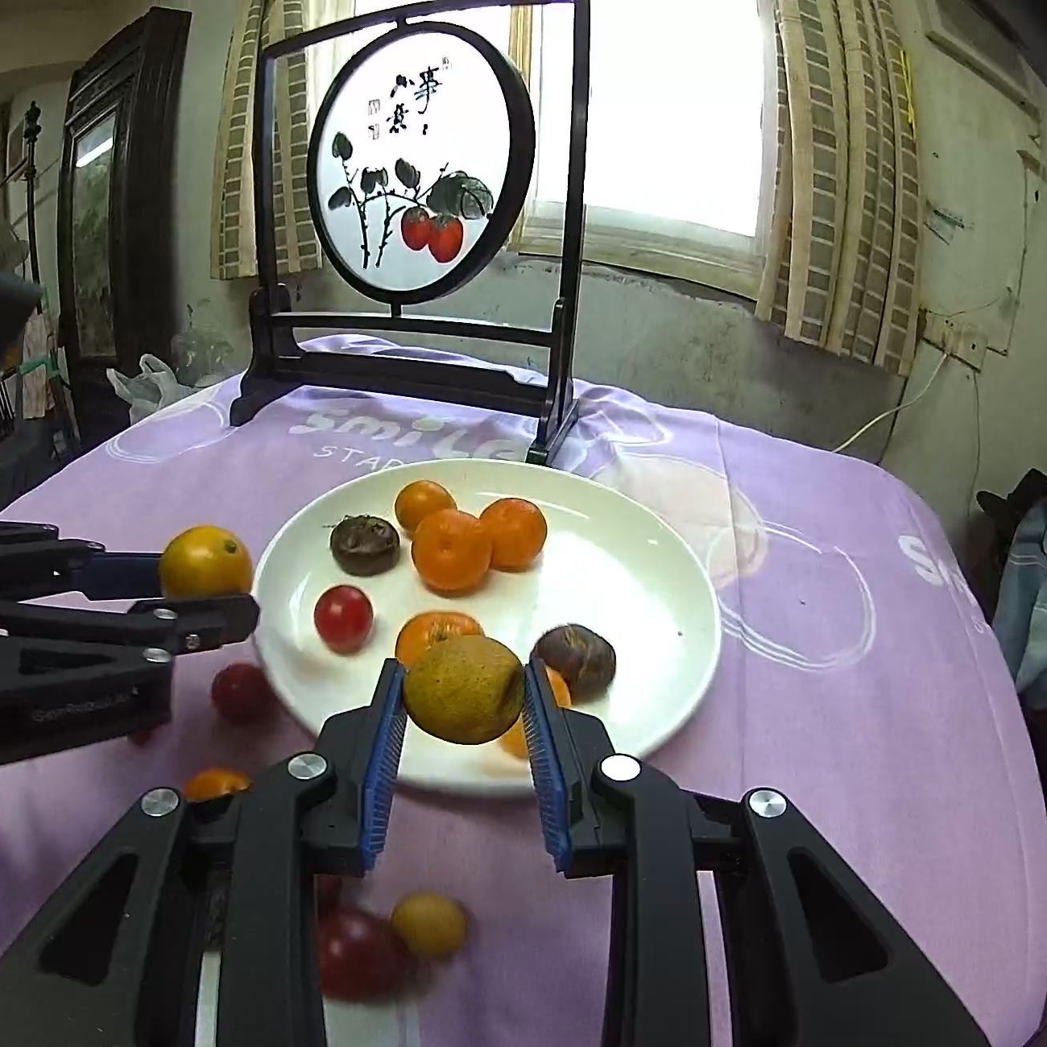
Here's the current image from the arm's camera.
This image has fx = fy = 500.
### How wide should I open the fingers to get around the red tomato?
3.1 cm or so.

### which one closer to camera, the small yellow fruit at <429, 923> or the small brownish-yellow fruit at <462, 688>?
the small brownish-yellow fruit

